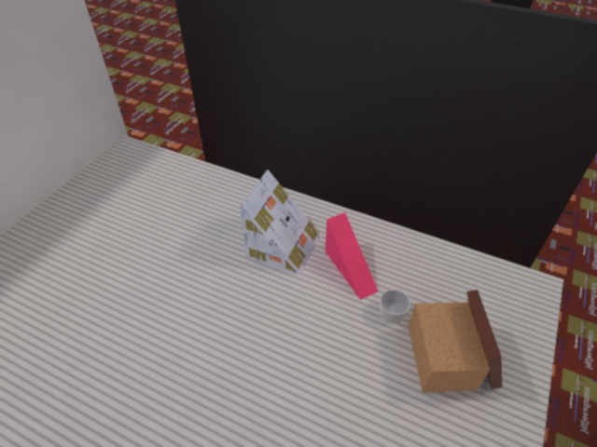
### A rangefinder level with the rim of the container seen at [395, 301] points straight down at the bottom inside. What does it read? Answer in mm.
32 millimeters

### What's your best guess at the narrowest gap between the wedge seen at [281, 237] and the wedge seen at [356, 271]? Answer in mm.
24 millimeters

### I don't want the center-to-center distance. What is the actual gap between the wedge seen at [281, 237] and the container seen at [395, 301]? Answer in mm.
175 millimeters

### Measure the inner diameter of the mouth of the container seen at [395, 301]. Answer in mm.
53 millimeters

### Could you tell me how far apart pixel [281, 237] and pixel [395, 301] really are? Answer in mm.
261 millimeters

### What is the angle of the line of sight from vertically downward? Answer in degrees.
43°

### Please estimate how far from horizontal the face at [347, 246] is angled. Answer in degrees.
35°

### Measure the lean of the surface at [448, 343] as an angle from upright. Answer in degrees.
90°

